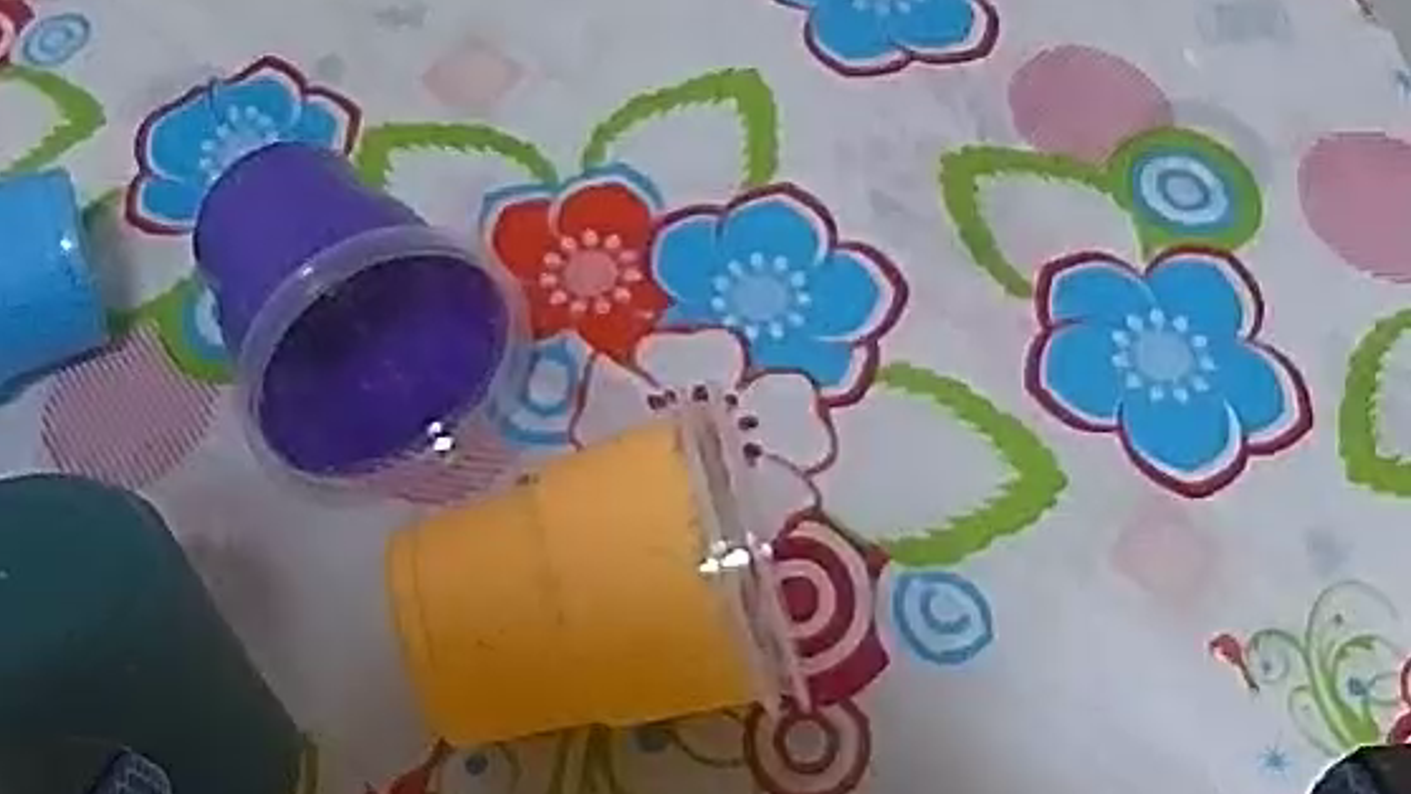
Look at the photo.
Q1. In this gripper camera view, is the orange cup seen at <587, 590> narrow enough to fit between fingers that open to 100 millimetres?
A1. Yes.

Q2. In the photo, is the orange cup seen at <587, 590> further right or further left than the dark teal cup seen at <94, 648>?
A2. right

